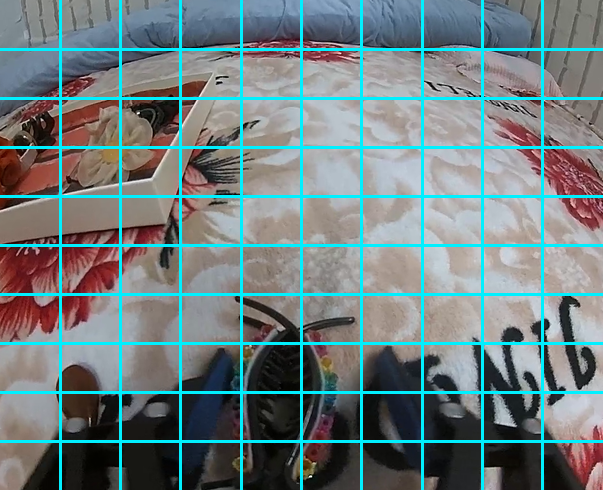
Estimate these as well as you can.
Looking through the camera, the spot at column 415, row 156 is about 23cm away.
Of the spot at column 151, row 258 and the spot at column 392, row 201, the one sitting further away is the spot at column 392, row 201.
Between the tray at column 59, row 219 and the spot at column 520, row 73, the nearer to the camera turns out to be the tray at column 59, row 219.
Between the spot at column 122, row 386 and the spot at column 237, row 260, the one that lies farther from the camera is the spot at column 237, row 260.
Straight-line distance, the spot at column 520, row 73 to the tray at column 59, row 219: 97cm.
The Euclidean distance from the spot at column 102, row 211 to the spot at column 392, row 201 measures 19cm.
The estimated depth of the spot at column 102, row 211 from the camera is 16cm.
